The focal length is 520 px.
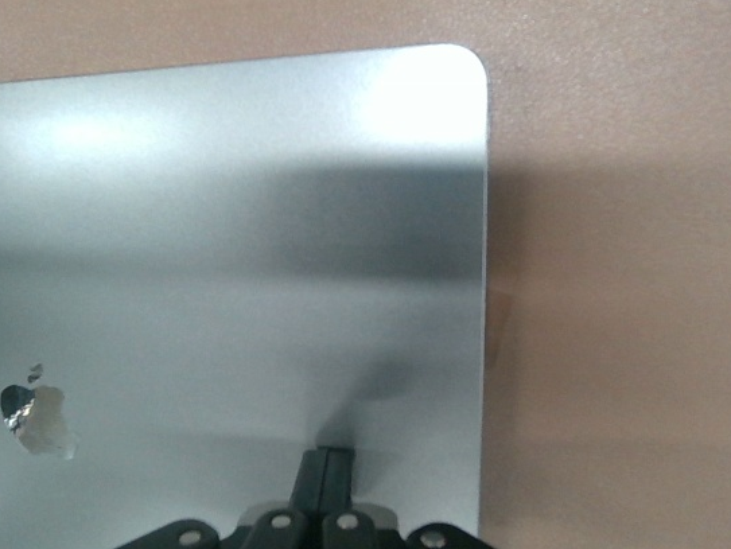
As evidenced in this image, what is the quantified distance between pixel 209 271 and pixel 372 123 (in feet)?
0.207

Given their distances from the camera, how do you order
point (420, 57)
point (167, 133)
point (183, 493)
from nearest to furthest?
1. point (420, 57)
2. point (167, 133)
3. point (183, 493)

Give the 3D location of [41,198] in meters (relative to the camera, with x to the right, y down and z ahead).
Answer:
(-0.099, -0.023, 0.159)

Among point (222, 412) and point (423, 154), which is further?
point (222, 412)

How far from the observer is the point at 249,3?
137mm

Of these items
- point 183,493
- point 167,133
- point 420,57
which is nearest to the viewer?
point 420,57

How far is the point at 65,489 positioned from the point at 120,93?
14.4cm

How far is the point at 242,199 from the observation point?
0.143 m

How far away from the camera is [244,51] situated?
14.0cm

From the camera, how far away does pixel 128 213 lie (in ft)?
0.501

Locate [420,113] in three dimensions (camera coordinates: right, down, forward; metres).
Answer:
(0.013, -0.038, 0.126)

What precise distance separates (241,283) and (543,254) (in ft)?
0.274

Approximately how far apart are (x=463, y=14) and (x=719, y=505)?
14.8cm

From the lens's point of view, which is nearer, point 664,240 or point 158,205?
point 664,240

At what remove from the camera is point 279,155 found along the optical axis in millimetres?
138

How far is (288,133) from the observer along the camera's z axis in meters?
0.136

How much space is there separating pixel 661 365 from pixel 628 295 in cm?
2.2

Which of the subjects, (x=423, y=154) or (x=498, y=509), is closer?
(x=423, y=154)

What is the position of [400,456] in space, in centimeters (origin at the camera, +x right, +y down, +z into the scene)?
(1.0, 5.4, 15.2)

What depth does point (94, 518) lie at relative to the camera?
0.620ft

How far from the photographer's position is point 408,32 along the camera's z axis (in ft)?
0.427

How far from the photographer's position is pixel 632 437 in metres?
0.142

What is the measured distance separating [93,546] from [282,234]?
5.88 inches
